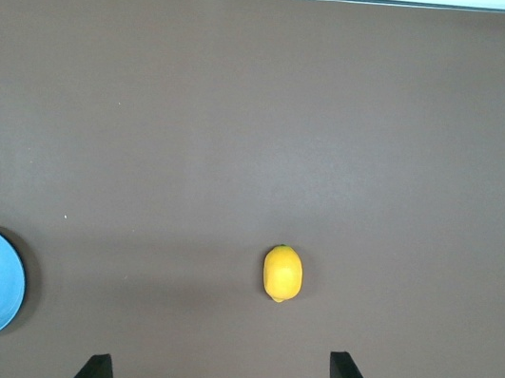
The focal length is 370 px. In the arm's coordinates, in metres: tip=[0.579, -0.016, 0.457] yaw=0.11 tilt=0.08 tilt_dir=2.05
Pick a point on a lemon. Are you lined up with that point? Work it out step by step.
Lemon: pixel (282, 274)
Spot straight below the gripper: (244, 248)
Error right in the picture ≈ 0.059 m
Error up in the picture ≈ -0.033 m
Picture right, in the arm's axes = (cos(yaw), sin(yaw)) = (cos(0.11), sin(0.11)) = (0.994, 0.110)
Picture up, in the arm's axes = (-sin(yaw), cos(yaw)) = (-0.110, 0.994)
Move = error right * picture right + error up * picture up = 0.059 * (0.994, 0.110) + (-0.033) * (-0.110, 0.994) = (0.062, -0.026) m
Target = tip + move = (0.579, -0.016) + (0.062, -0.026) = (0.641, -0.042) m
Length of the move = sqrt(0.062^2 + (-0.026)^2) = 0.067 m
Lined up (within 0.02 m)? 0.067 >= 0.02, so no
